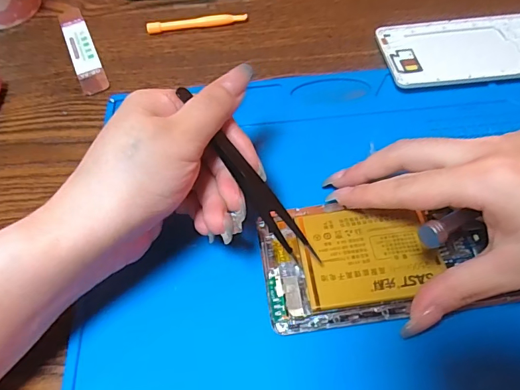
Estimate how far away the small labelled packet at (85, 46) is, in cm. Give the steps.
Opposite edges: (65, 9), (98, 92)
Real span across the line of sight ≈ 7.4 cm
Span in the image = √((98 − 65)² + (92 − 9)²) = 89 px
Focal length ≈ 420 px
Depth = focal length × real span ÷ span in the image = 420 × 7.4 ÷ 89 = 34.9 cm
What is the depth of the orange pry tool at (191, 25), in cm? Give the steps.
Opposite edges: (146, 28), (248, 17)
Real span across the line of sight ≈ 8.7 cm
Span in the image = √((248 − 146)² + (28 − 17)²) = 103 px
Depth = focal length × real span ÷ span in the image = 420 × 8.7 ÷ 103 = 35.5 cm
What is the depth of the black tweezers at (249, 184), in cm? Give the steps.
Opposite edges: (176, 93), (291, 249)
Real span across the line of sight ≈ 10.3 cm
Span in the image = √((291 − 176)² + (249 − 93)²) = 194 px
Depth = focal length × real span ÷ span in the image = 420 × 10.3 ÷ 194 = 22.3 cm
